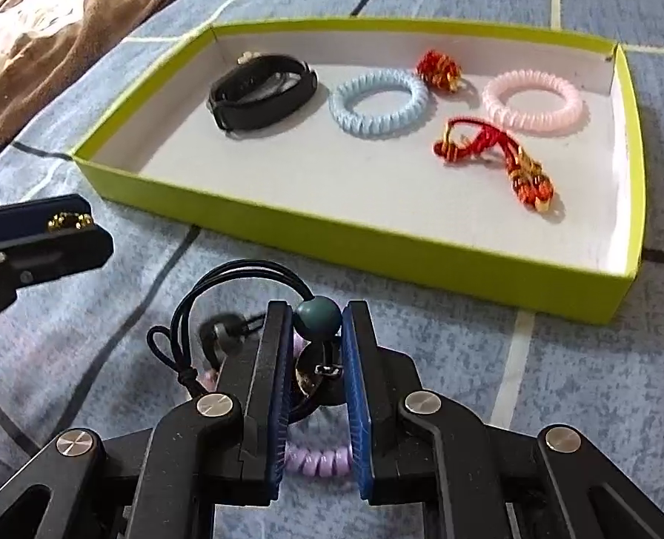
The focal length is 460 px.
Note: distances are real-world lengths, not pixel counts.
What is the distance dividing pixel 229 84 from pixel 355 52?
0.081 m

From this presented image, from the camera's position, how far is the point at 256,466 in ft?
0.225

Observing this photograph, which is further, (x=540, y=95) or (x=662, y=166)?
(x=540, y=95)

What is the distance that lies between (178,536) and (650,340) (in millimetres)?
157

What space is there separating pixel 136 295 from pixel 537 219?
17.9cm

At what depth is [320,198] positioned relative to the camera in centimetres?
20.6

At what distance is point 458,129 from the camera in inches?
8.35

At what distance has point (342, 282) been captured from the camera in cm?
18.0

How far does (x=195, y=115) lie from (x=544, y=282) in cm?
23.3

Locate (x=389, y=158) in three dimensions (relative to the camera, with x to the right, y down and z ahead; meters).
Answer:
(0.028, -0.053, 0.212)

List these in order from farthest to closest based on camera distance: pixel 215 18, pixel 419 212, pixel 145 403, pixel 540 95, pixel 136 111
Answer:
pixel 215 18 > pixel 136 111 > pixel 540 95 > pixel 419 212 > pixel 145 403

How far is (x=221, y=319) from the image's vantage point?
172 millimetres

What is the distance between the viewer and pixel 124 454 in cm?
6.8

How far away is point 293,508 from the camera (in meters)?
0.134

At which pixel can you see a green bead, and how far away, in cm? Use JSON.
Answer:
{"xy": [317, 317], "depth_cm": 11.6}

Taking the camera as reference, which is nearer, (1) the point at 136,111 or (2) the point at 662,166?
(2) the point at 662,166

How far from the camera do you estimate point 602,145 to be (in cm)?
18.6

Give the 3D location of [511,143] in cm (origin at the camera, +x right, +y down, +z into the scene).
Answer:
(8.1, -5.4, 18.8)
